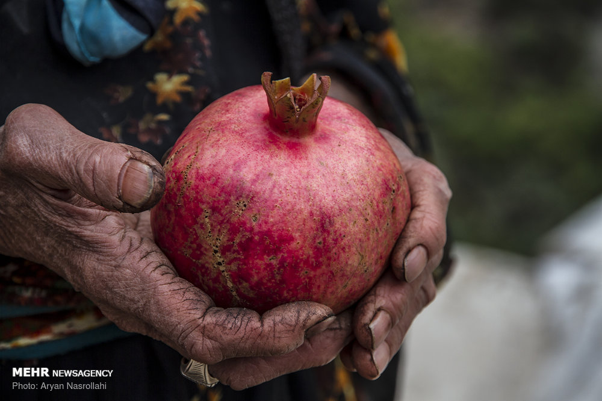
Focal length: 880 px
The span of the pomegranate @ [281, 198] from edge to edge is 112 mm.
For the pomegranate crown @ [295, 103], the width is 26 mm.
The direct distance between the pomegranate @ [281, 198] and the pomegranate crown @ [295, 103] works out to 45 mm.
